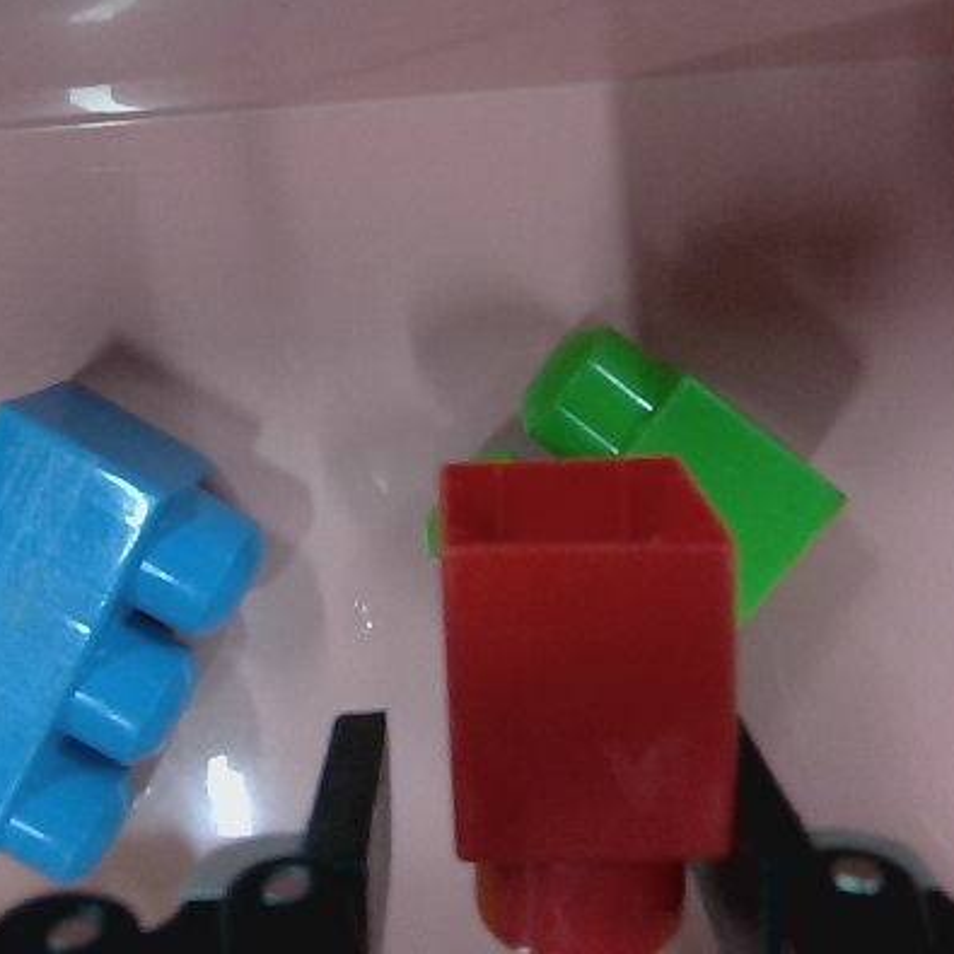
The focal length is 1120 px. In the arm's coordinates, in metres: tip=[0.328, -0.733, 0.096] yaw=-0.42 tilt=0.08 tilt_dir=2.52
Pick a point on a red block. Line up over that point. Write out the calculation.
Red block: pixel (585, 566)
Where the gripper would land: (539, 786)
Error right in the picture ≈ 0.005 m
Error up in the picture ≈ 0.042 m
Picture right, in the arm's axes = (cos(yaw), sin(yaw)) = (cos(-0.42), sin(-0.42)) = (0.913, -0.408)
Picture up, in the arm's axes = (-sin(yaw), cos(yaw)) = (0.408, 0.913)
Move = error right × picture right + error up × picture up = 0.005 × (0.913, -0.408) + 0.042 × (0.408, 0.913) = (0.022, 0.036) m
Goal = tip + move = (0.328, -0.733) + (0.022, 0.036) = (0.350, -0.697) m
Distance to move = √(0.022² + 0.036²) = 0.042 m
Lined up already (within 0.02 m)? 0.042 ≥ 0.02, so no
